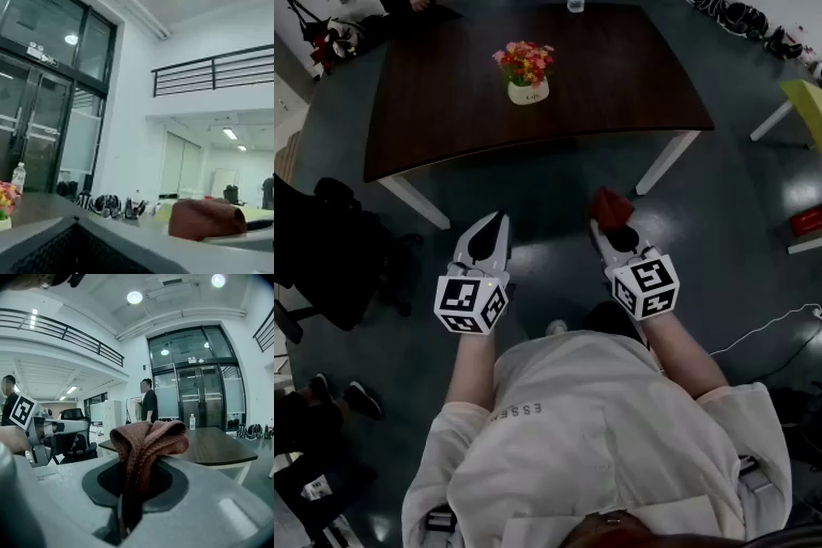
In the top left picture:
In this image, the depth of point (103,212) is roughly 3.40 m.
The estimated distance from point (87,55) to point (190,106) is 2.52 m.
A straight line from point (84,127) to point (163,192) would be 3.31 m long.
Comparing point (163,192) and point (106,91), the more distant object is point (163,192).
